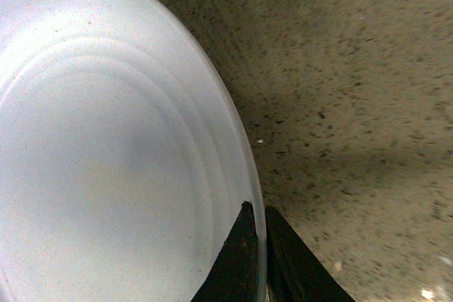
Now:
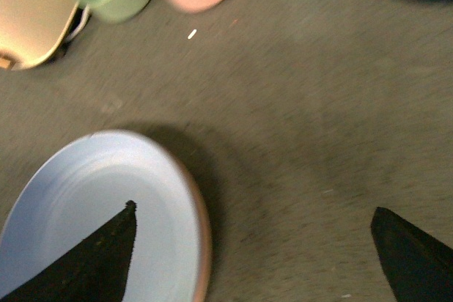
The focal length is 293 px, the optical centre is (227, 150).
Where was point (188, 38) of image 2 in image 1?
out of view
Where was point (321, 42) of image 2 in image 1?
out of view
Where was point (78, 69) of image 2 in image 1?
out of view
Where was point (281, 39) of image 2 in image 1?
out of view
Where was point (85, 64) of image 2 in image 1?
out of view
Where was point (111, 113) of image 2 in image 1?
out of view
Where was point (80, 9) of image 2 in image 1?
out of view
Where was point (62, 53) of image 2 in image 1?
out of view
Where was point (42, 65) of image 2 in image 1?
out of view
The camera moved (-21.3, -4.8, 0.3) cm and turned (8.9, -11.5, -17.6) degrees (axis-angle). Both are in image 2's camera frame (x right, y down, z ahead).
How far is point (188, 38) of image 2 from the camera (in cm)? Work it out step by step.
Same point in image 1: out of view, so can't triangulate
Estimated depth ~ 36.0 cm
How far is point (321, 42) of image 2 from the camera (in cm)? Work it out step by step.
Same point in image 1: out of view, so can't triangulate
Estimated depth ~ 29.1 cm
